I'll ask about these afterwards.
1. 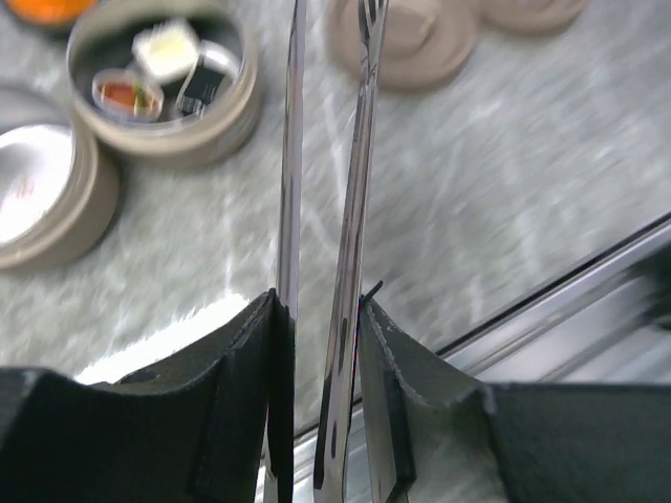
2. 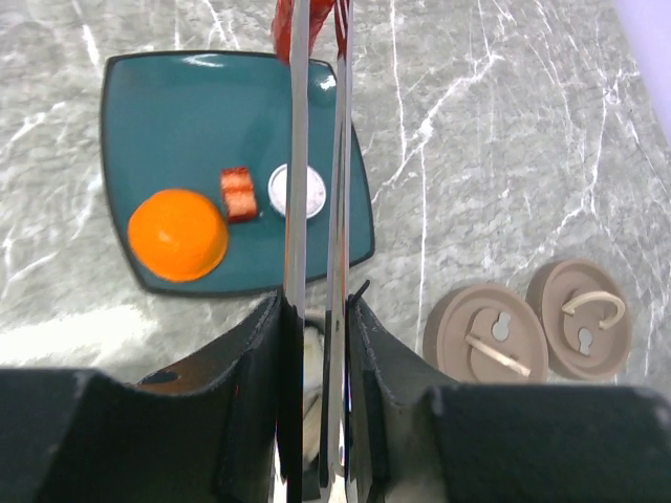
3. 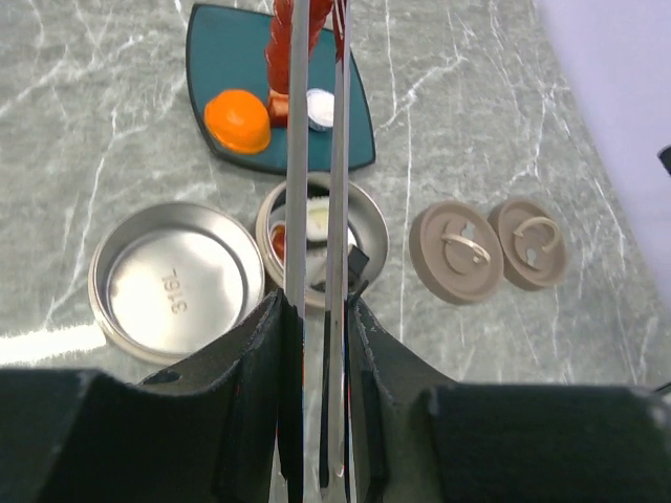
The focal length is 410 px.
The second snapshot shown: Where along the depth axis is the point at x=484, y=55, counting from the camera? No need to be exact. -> Estimated at 44 centimetres.
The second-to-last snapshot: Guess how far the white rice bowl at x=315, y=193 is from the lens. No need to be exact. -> Estimated at 30 centimetres.
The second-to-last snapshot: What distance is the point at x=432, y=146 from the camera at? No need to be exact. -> I'd estimate 39 centimetres.
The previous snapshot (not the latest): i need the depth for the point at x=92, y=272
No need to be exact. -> Roughly 27 centimetres from the viewpoint.
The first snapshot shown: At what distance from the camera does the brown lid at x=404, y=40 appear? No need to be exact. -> 31 centimetres from the camera.
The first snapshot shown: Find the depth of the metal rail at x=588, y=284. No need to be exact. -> About 28 centimetres from the camera.
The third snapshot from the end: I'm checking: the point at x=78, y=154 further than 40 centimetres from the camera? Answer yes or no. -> No.
